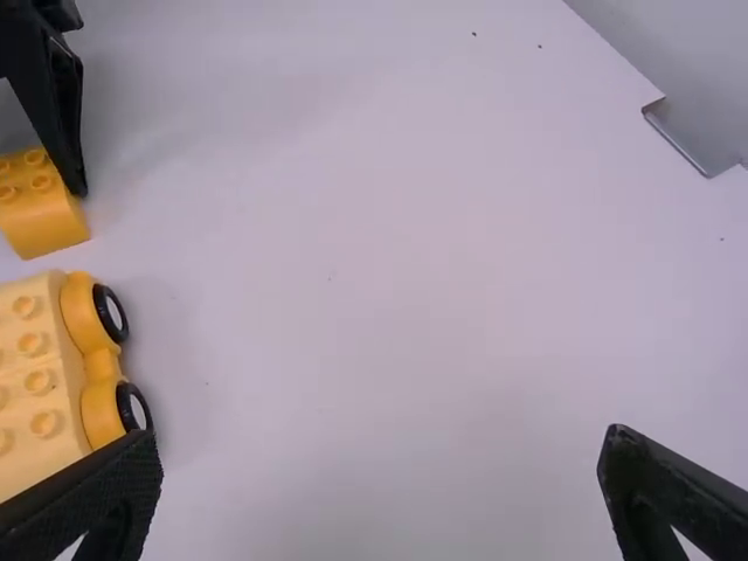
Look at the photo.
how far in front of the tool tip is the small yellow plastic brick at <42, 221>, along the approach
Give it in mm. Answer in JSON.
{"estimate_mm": 140}

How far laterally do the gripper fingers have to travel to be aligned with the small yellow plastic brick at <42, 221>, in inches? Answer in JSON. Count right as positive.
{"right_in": -6.4}

